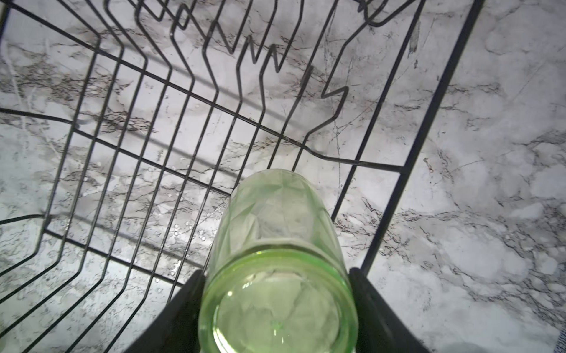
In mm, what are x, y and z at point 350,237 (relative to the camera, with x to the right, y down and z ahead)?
(93, 78, 242)

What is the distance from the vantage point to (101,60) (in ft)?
0.722

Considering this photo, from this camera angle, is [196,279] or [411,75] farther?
[411,75]

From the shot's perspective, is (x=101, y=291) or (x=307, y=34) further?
(x=101, y=291)

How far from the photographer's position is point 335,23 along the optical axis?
0.220 metres

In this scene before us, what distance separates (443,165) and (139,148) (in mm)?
359

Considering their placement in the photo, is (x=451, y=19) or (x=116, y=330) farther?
(x=116, y=330)

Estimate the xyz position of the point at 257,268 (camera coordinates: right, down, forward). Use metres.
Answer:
(-0.006, 0.033, 0.072)

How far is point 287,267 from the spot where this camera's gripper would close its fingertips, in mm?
30

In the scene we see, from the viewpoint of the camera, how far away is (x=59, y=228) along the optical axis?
235 millimetres

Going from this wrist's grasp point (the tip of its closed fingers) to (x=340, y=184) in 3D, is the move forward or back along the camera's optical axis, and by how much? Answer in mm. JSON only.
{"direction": "forward", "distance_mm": 142}

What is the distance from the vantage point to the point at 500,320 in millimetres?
252

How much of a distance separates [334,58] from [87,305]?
0.405 m

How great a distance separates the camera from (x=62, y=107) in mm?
224

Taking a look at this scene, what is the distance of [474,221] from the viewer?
24.2cm

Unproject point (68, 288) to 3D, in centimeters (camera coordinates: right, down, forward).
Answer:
(-25.0, 13.6, 24.0)

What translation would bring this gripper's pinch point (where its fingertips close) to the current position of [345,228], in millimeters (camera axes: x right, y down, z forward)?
(87, 17, 147)

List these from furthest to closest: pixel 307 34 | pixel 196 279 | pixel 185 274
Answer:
1. pixel 185 274
2. pixel 307 34
3. pixel 196 279

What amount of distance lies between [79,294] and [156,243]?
114 millimetres

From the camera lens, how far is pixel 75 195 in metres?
0.210

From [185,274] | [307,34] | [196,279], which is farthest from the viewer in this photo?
[185,274]

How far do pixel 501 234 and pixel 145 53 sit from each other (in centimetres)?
46.6

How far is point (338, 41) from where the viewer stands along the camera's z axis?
0.729ft

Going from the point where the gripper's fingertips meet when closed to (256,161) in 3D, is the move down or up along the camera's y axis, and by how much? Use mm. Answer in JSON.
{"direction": "up", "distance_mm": 60}

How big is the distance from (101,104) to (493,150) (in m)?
0.461

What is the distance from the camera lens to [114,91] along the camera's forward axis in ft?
0.730
